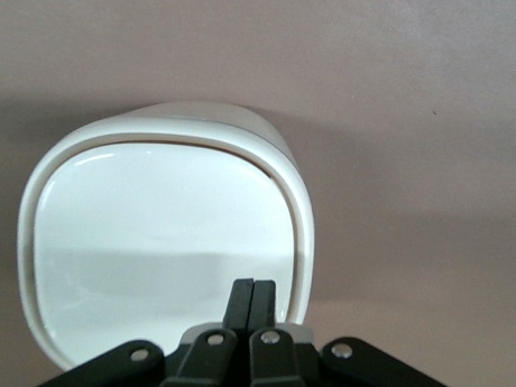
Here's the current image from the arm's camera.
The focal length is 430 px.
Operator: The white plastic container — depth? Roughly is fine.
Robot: The scene depth at the white plastic container is 0.18m.
